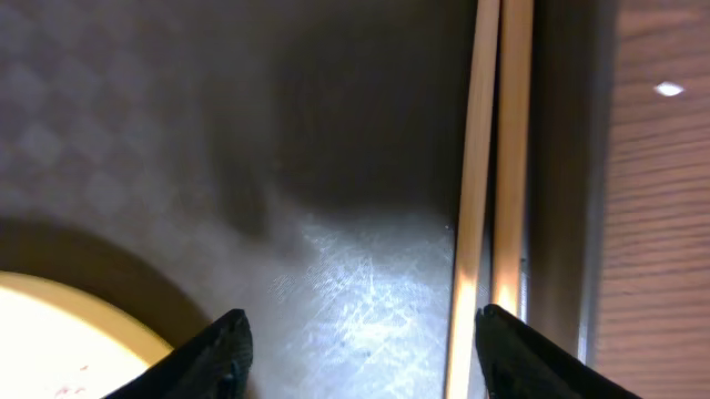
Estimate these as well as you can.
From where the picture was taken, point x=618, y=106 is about 10.5 centimeters away.
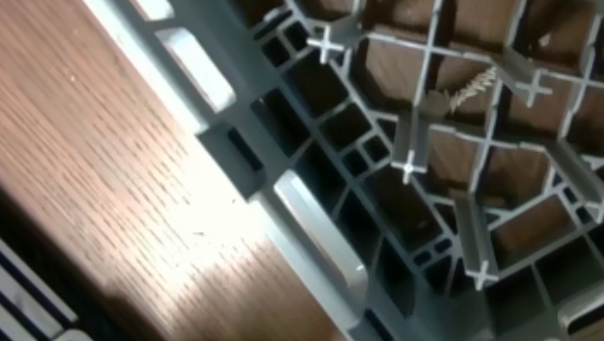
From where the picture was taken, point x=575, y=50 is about 25.8 centimeters away.
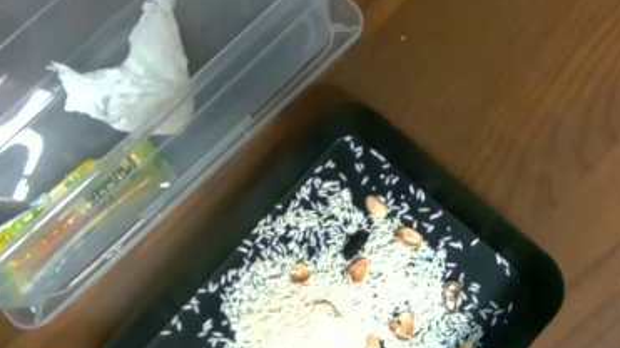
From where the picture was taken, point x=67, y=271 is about 37.2 centimeters away.
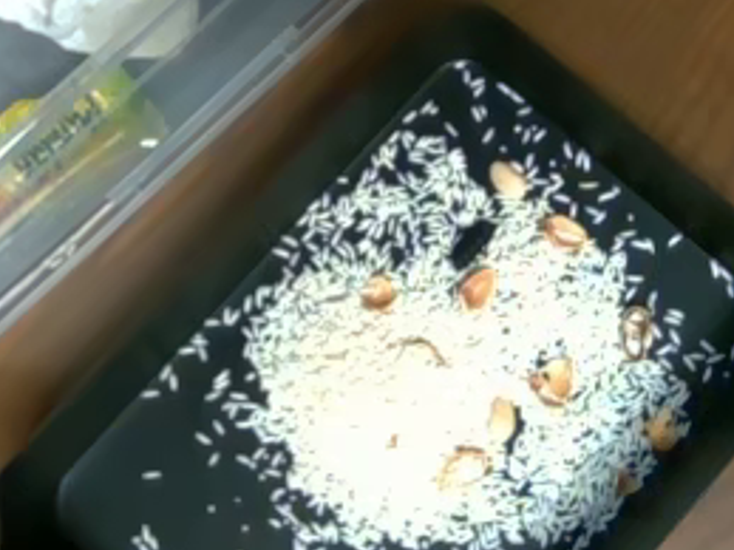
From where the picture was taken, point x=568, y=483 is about 35.3 centimeters away.
